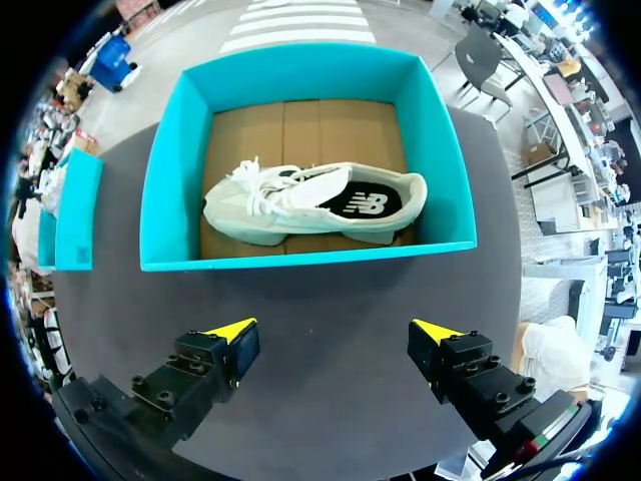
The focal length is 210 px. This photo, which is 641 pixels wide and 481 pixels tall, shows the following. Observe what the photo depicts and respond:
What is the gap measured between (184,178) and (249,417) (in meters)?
0.439

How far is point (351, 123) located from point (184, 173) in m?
0.285

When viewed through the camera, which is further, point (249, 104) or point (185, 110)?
point (249, 104)

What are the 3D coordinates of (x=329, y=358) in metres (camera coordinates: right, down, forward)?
(-0.009, 0.181, 0.308)

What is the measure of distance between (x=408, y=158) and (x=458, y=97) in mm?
1791

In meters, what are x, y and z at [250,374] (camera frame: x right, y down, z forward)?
(-0.144, 0.219, 0.294)

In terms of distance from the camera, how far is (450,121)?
20.2 centimetres

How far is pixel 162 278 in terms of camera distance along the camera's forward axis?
0.287 m

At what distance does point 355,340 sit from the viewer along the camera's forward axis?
31.3 cm

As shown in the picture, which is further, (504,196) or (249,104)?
(504,196)

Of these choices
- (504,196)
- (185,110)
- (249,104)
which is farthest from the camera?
(504,196)

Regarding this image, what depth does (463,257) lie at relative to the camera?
0.338 meters

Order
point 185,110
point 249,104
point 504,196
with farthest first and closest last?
point 504,196 > point 249,104 > point 185,110

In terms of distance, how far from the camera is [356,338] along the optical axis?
31.4 cm

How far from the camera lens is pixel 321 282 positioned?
1.029ft

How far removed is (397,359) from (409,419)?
0.176 meters

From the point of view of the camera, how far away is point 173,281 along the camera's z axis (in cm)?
29.0

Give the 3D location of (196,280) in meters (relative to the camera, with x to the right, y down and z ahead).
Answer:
(-0.230, 0.056, 0.295)

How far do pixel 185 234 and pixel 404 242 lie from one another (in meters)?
0.335

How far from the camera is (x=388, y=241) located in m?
0.306

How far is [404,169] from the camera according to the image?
1.087ft

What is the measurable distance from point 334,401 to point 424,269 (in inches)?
11.17

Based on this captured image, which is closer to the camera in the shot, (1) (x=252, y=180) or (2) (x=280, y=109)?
(1) (x=252, y=180)
